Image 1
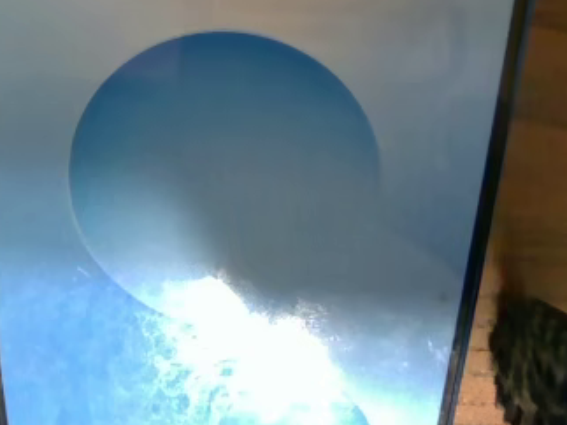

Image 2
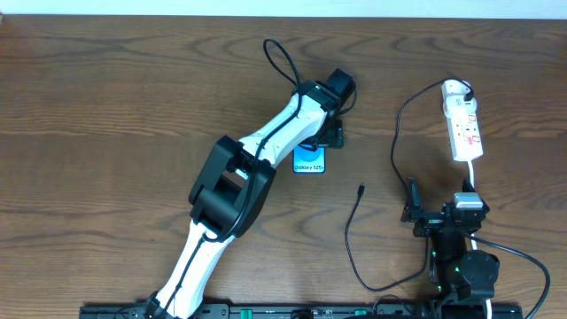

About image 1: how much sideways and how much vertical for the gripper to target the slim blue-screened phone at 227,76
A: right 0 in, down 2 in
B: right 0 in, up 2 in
B

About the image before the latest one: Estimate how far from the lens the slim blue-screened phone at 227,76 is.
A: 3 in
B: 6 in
A

